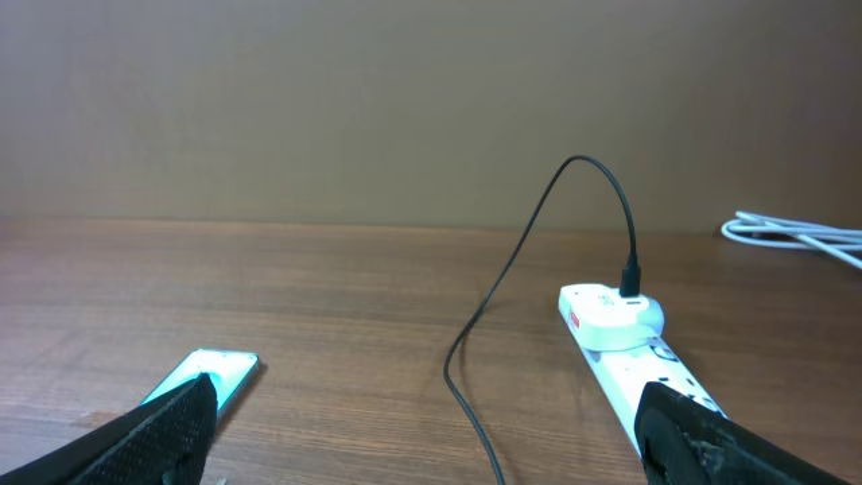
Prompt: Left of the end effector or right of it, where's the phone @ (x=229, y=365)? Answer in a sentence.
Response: Relative to the end effector, the phone @ (x=229, y=365) falls on the left.

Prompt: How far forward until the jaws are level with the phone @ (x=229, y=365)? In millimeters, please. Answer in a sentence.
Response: Depth-wise, along the approach, the phone @ (x=229, y=365) lies in front of the fingers by 218 mm.

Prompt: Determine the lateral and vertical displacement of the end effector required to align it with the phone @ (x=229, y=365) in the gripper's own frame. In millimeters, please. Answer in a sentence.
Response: In gripper coordinates, pointing the fingers straight at the phone @ (x=229, y=365) calls for a shift of 168 mm to the left and 178 mm down.

